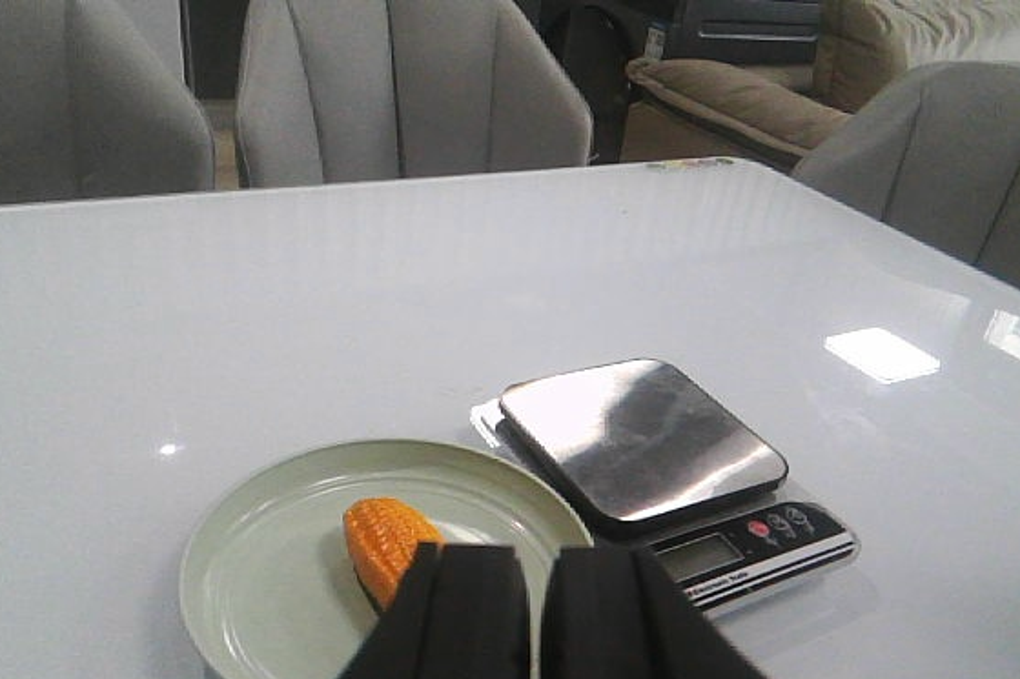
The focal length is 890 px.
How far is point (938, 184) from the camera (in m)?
1.153
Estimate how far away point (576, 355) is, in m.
0.681
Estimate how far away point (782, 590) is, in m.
0.472
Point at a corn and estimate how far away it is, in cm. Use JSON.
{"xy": [385, 528], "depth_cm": 42.9}
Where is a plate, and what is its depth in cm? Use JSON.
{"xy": [275, 610], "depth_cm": 42.0}
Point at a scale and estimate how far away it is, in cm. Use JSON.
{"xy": [647, 456], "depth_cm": 51.7}
